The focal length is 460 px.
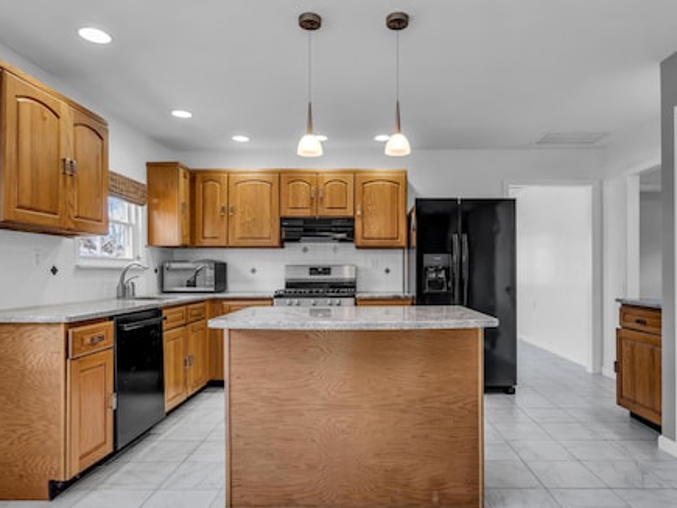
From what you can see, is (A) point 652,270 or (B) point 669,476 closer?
(B) point 669,476

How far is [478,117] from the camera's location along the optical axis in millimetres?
4110

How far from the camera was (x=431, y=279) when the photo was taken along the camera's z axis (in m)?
4.36

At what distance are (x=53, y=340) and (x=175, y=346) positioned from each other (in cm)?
141

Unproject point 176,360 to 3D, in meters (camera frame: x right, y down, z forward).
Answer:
(-1.30, 0.87, 3.79)

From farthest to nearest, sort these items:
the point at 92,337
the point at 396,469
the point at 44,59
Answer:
the point at 44,59 → the point at 92,337 → the point at 396,469

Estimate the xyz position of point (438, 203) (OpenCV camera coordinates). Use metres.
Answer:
(0.96, -0.48, 4.39)

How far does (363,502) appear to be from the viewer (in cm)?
220

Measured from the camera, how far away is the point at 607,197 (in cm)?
485

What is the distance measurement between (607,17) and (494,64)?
0.71 meters

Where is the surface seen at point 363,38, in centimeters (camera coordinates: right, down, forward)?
(15, -125, 276)

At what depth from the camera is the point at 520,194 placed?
753cm

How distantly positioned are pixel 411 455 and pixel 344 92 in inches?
103

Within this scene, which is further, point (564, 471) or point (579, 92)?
point (579, 92)

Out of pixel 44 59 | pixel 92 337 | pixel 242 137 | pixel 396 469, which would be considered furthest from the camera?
pixel 242 137

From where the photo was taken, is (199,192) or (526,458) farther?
(199,192)

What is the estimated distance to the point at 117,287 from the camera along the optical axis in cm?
415

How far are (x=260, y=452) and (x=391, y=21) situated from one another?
2.34 m

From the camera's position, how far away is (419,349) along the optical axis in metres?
2.22

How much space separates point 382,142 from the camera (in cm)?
494

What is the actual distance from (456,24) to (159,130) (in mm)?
3121

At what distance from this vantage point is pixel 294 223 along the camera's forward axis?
499 centimetres

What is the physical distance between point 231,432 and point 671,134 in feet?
10.3
